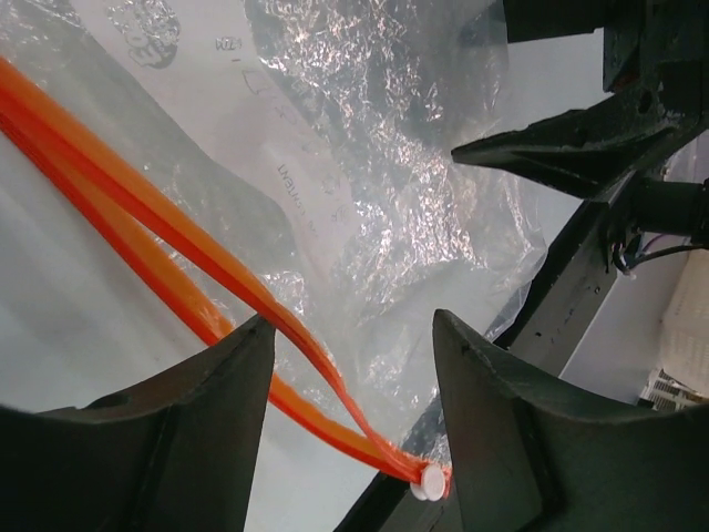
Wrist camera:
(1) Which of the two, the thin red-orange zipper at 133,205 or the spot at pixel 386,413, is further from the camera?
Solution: The spot at pixel 386,413
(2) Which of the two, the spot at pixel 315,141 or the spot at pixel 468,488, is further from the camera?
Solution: The spot at pixel 315,141
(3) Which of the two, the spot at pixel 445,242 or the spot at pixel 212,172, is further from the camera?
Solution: The spot at pixel 445,242
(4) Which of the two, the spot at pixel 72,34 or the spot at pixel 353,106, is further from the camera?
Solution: The spot at pixel 353,106
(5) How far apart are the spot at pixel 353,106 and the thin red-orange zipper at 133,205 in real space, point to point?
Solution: Roughly 12cm
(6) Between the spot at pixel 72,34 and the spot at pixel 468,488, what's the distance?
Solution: Roughly 17cm
